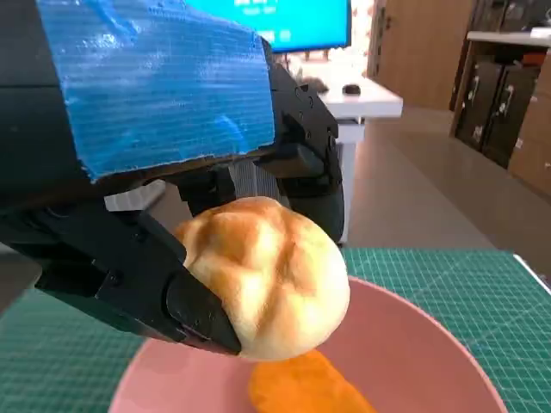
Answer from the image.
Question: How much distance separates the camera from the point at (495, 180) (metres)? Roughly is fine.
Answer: 2.1

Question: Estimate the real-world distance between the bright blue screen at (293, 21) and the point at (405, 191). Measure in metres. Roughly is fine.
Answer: 1.3

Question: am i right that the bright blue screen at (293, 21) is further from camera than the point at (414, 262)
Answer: yep

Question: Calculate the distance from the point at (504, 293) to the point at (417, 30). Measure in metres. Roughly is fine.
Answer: 3.1

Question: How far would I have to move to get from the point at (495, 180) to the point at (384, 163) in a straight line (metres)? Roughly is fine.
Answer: 0.7

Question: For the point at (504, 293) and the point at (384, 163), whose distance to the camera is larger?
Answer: point at (384, 163)

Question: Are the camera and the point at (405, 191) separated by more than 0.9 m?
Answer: yep

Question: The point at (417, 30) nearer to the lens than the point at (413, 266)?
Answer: nope

